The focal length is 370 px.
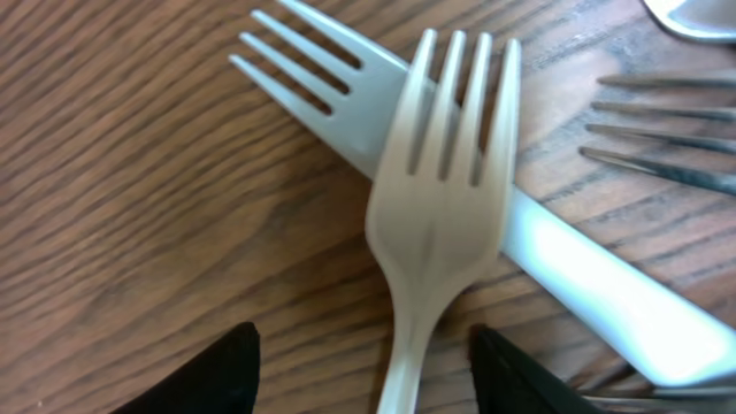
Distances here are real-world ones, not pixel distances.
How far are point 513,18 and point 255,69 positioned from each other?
61 millimetres

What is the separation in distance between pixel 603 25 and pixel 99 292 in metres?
0.162

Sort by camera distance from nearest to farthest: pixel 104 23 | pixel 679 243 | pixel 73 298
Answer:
pixel 679 243
pixel 104 23
pixel 73 298

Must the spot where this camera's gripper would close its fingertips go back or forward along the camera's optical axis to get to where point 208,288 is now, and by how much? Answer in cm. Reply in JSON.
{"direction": "forward", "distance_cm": 1.8}

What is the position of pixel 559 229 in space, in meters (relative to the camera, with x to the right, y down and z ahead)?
(0.042, 0.005, 0.083)

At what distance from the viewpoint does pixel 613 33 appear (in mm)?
74

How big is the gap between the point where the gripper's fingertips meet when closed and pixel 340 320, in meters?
0.012

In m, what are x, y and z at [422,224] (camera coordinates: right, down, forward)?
(0.012, 0.004, 0.087)

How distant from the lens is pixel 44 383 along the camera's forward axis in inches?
5.69

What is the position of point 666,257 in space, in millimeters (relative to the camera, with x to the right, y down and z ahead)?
(65, 11, 82)

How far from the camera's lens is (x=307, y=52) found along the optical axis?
0.289 ft

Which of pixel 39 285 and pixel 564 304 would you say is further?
pixel 39 285

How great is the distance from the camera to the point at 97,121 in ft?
0.359

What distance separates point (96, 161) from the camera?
0.372ft

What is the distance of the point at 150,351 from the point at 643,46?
0.531 feet

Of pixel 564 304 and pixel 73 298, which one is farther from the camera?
pixel 73 298

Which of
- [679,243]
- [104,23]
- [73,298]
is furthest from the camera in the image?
[73,298]

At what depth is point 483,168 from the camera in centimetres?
8.2

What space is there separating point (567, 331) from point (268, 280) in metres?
0.080

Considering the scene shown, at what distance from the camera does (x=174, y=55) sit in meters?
0.098

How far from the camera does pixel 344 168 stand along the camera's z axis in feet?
0.309

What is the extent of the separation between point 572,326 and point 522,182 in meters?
0.038

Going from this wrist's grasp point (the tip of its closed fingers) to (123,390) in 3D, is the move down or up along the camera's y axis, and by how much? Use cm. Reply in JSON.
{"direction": "down", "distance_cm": 3.3}

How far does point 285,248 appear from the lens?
104mm

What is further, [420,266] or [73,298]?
[73,298]

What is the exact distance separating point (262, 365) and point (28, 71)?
0.114 metres

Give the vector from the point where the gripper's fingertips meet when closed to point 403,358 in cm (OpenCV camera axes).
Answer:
(1.0, 0.5, 0.2)
